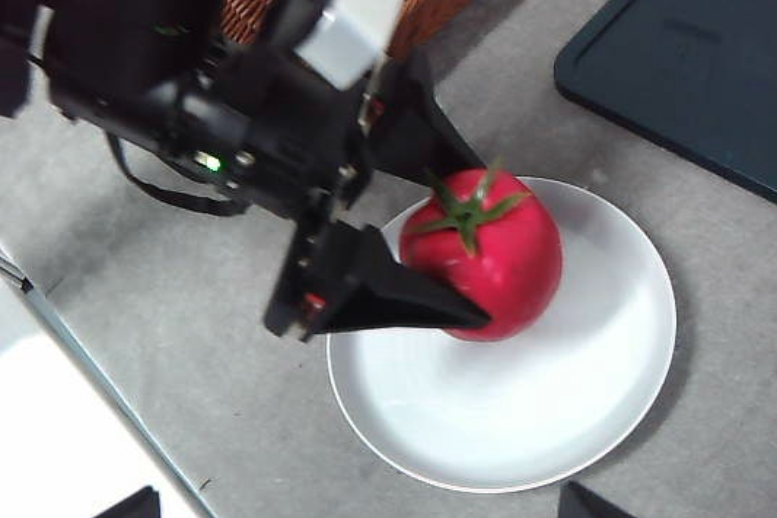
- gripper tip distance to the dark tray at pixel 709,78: 37.7 centimetres.
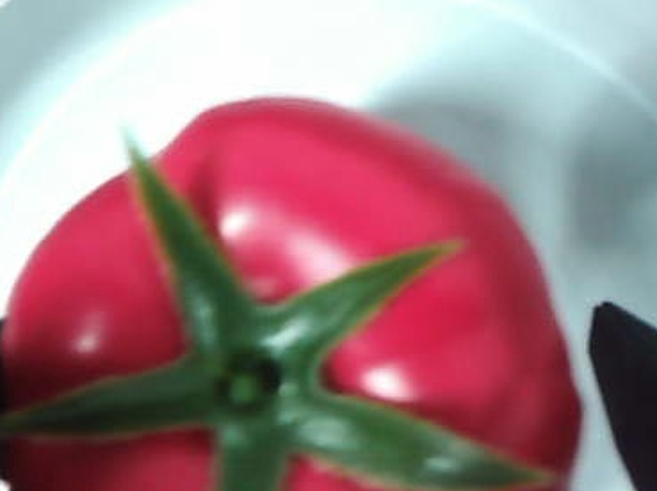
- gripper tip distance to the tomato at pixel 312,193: 4.1 centimetres.
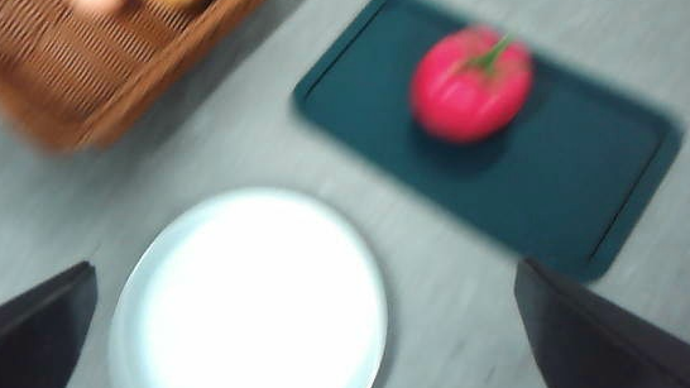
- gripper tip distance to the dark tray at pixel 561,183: 34.8 centimetres.
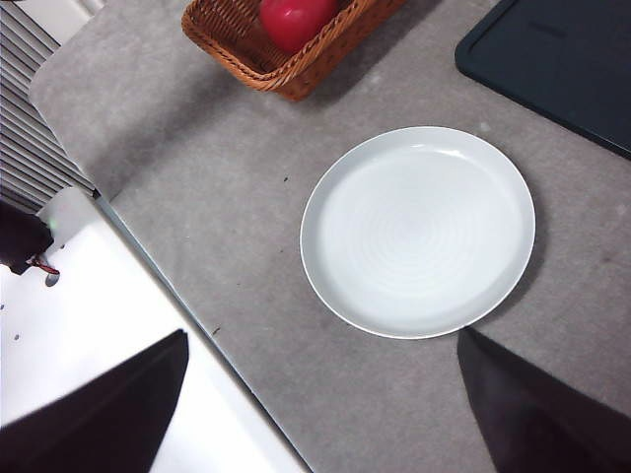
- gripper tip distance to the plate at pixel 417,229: 26.1 centimetres.
